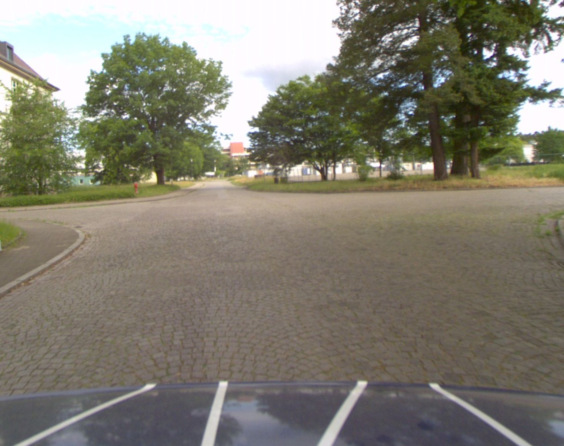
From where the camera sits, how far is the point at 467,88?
2274cm

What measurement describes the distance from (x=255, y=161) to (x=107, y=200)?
64.2 ft

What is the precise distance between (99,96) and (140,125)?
19.8ft

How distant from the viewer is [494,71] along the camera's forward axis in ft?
78.7

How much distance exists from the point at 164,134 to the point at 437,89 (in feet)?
95.1

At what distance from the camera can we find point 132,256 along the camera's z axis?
868cm

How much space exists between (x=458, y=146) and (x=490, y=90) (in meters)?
6.49

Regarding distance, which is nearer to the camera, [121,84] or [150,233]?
[150,233]

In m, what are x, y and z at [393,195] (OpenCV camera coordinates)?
(5.93, -1.61, 23.97)

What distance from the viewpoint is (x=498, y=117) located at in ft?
84.6

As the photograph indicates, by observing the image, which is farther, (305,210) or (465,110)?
(465,110)

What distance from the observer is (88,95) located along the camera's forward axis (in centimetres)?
4061

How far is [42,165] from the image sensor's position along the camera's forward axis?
27.2 meters

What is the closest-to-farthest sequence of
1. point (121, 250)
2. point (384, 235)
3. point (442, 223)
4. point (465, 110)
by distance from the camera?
1. point (121, 250)
2. point (384, 235)
3. point (442, 223)
4. point (465, 110)

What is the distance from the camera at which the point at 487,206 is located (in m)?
16.6

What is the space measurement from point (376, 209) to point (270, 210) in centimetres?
417

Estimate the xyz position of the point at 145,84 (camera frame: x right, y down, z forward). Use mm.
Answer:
(-13812, -13772, 38416)

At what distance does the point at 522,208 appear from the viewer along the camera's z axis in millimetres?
15647

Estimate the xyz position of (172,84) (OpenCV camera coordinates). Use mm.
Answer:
(-12831, -15793, 44465)

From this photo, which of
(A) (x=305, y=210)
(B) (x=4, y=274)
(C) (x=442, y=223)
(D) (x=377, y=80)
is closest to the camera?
(B) (x=4, y=274)

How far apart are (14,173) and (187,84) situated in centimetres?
2137

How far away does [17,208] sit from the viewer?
24.0 m
